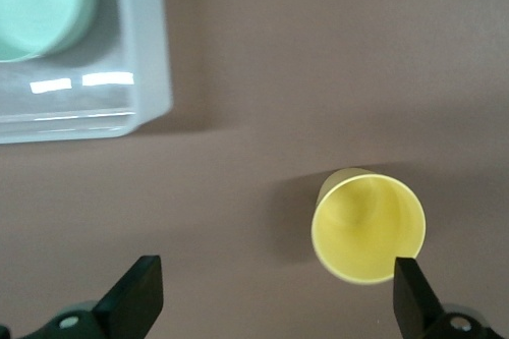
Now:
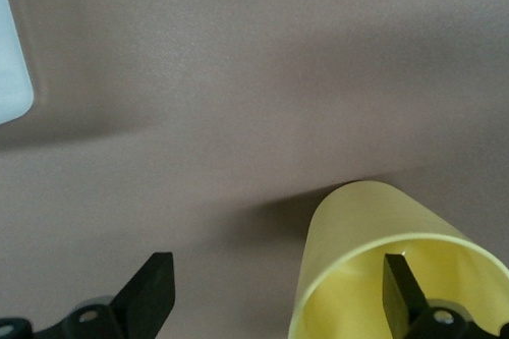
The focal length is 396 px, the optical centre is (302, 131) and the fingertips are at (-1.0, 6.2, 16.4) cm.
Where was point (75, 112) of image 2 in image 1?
[190, 115]
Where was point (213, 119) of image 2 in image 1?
[268, 126]
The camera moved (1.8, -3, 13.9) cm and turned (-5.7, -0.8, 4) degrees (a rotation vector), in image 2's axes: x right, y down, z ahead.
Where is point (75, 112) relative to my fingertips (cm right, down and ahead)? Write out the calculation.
Match in image 1: (190, 115)
Lens distortion: small
Corrected for the turn = (190, 115) rotated by (5.7, 0.8, -4) degrees = (193, 83)
Disparity in x = 193 - 75 = 118 px
Pixels from centre = 193 - 302 = -109 px
Depth = (focal length * move right - pixels from centre * move ahead) / disparity = (396 * 1.8 - (-109) * 13.9) / 118 = (712.8 - (-1515.1)) / 118 = 2227.9 / 118 = 18.9 cm
Right of the camera = (x - centre x) * depth / focal length = (75 - 302) * 18.9 / 396 = -10.8 cm
Down from the camera = (y - centre y) * depth / focal length = (112 - 131) * 18.9 / 396 = -0.9 cm
Offset = (right, down, depth) - fingertips = (-10.8, -0.9, 18.9) - (-1.0, 6.2, 16.4) = (-9.8, -7.1, 2.5) cm
Is that point where the fingertips would close? no
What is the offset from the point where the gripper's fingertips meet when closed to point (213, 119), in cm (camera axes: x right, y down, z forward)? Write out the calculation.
Match in image 1: (268, 126)
Lens distortion: small
Corrected for the turn = (268, 126) rotated by (5.7, 0.8, -4) degrees = (272, 89)
Disparity in x = 272 - 213 = 59 px
Pixels from centre = 272 - 302 = -30 px
Depth = (focal length * move right - pixels from centre * move ahead) / disparity = (396 * 1.8 - (-30) * 13.9) / 59 = (712.8 - (-417)) / 59 = 1129.8 / 59 = 19.1 cm
Right of the camera = (x - centre x) * depth / focal length = (213 - 302) * 19.1 / 396 = -4.3 cm
Down from the camera = (y - centre y) * depth / focal length = (119 - 131) * 19.1 / 396 = -0.6 cm
Offset = (right, down, depth) - fingertips = (-4.3, -0.6, 19.1) - (-1.0, 6.2, 16.4) = (-3.3, -6.8, 2.7) cm
Is that point where the fingertips would close? no
